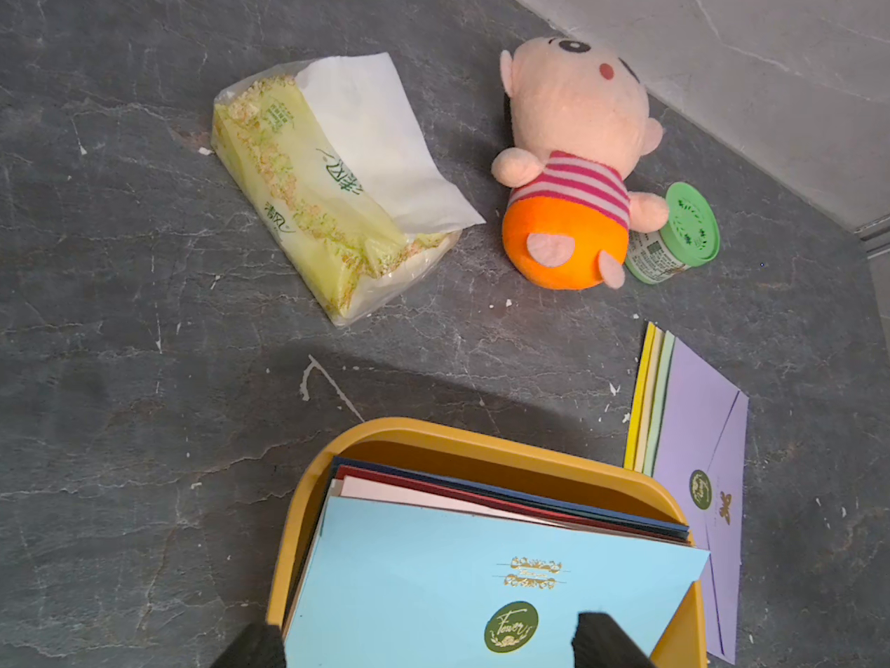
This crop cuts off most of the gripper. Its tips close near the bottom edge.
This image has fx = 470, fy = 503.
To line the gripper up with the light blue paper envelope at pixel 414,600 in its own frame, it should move 7 mm left and 90 mm down.
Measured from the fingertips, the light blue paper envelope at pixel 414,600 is 125 mm away.
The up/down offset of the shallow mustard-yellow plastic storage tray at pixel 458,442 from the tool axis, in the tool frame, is 38 mm down.
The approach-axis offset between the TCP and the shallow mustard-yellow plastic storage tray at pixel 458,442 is 128 mm.
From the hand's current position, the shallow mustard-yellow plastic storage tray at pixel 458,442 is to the right.
